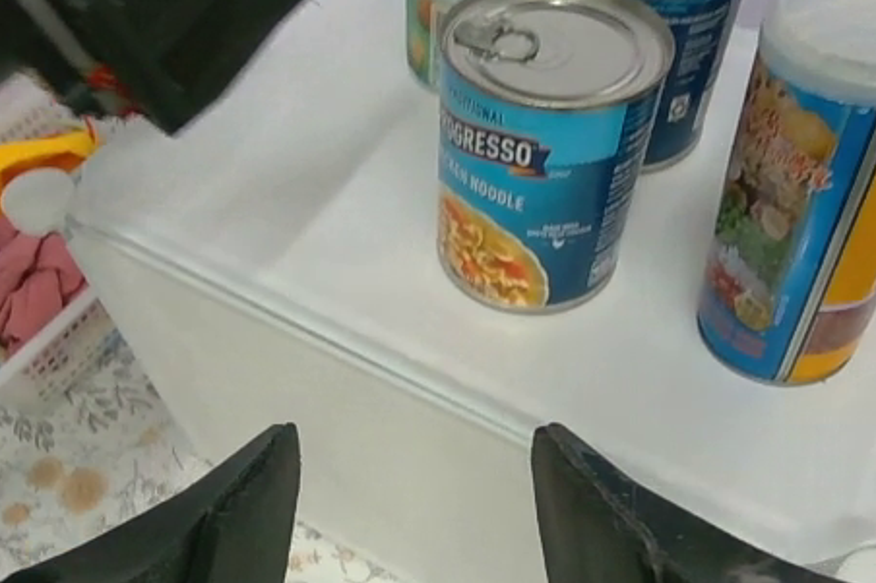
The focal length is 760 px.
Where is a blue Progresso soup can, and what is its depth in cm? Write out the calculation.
Pixel: (557, 64)
Edges: (441, 144), (647, 146)
Apparent size = √((647 − 441)² + (146 − 144)²) = 206 px
Physical size ≈ 7.7 cm
Depth = focal length × physical size / apparent size = 760 × 7.7 / 206 = 28.4 cm
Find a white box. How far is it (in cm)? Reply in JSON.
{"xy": [254, 248], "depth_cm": 36.0}
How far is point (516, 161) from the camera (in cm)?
27.3
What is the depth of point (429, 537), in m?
0.454
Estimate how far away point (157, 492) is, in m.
0.622
